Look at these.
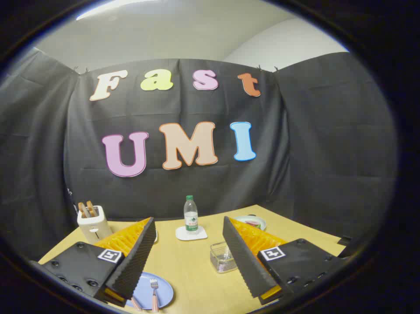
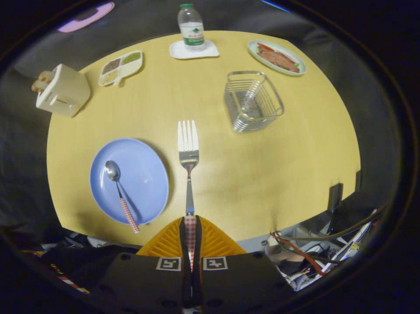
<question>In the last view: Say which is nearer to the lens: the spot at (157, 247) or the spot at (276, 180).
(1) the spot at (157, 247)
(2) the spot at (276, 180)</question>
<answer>1</answer>
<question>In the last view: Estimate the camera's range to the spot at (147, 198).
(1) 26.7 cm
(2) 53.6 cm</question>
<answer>1</answer>
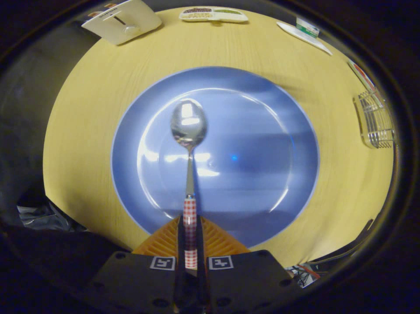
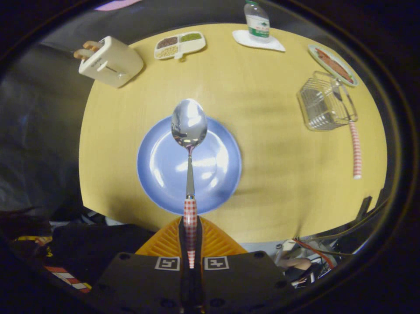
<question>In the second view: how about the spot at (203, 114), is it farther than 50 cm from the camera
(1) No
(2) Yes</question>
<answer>1</answer>
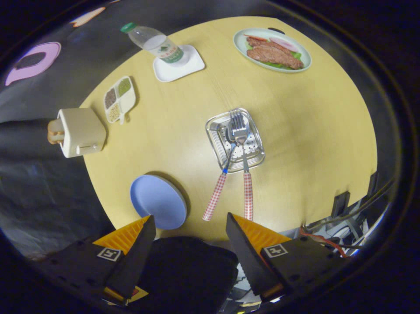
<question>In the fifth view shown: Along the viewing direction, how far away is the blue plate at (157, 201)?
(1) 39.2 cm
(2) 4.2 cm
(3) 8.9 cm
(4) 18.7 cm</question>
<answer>1</answer>
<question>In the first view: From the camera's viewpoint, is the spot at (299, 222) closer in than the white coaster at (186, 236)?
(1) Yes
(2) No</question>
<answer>2</answer>
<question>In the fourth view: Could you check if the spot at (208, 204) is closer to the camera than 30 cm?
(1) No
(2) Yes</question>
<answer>2</answer>
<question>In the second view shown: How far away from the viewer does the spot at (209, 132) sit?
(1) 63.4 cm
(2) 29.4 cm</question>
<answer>2</answer>
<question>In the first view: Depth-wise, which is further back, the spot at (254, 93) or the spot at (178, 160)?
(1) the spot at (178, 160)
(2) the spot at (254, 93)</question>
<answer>2</answer>
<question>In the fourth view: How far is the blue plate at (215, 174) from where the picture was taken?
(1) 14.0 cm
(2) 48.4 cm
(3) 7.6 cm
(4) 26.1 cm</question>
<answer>4</answer>
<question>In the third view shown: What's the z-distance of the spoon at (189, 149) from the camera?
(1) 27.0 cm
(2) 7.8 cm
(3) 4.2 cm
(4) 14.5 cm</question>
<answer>4</answer>
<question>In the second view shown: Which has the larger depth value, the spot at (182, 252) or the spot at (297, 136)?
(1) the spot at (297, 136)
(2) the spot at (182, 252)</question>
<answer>1</answer>
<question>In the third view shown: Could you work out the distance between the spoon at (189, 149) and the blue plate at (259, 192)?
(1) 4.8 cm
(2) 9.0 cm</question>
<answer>2</answer>
